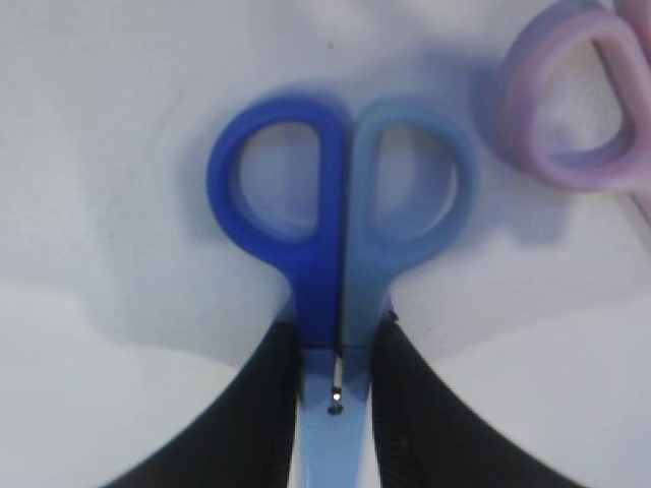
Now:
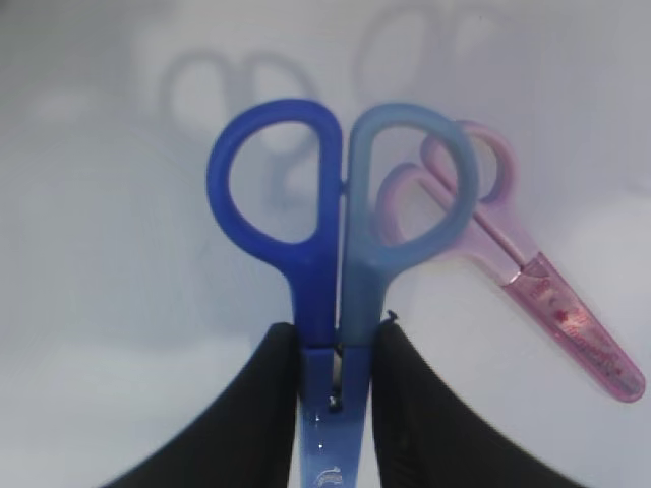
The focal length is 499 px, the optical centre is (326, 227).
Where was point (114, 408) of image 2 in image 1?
[45, 315]
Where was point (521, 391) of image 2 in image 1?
[621, 377]
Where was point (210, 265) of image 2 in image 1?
[196, 138]
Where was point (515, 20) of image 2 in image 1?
out of view
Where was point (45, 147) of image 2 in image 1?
out of view
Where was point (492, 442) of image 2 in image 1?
on the gripper
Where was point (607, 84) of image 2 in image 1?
out of view
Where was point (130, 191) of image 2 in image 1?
out of view
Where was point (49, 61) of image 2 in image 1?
out of view
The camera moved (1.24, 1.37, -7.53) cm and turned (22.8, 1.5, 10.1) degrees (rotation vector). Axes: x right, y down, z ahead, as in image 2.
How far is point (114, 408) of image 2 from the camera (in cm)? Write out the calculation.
In image 1: (45, 315)
Lens distortion: small
Corrected for the turn = (45, 315) rotated by (-22.8, -1.5, -10.1) degrees = (13, 617)
Parallax in y = 617 − 408 = 209 px
Pixels from centre = 617 − 227 = 390 px
Depth = (focal length × move down − pixels from centre × move ahead) / parallax = (499 × 1.37 − 390 × (-7.53)) / 209 = (683.63 − (-2936.7)) / 209 = 3620.33 / 209 = 17.3 cm
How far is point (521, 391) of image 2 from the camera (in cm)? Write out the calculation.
In image 1: (621, 377)
Lens distortion: small
Corrected for the turn = (621, 377) rotated by (-22.8, -1.5, -10.1) degrees = (708, 560)
Parallax in x = 708 − 521 = 187 px
Pixels from centre = 708 − 326 = 382 px
Depth = (focal length × move right − pixels from centre × move ahead) / parallax = (499 × 1.24 − 382 × (-7.53)) / 187 = (618.76 − (-2876.46)) / 187 = 3495.22 / 187 = 18.7 cm
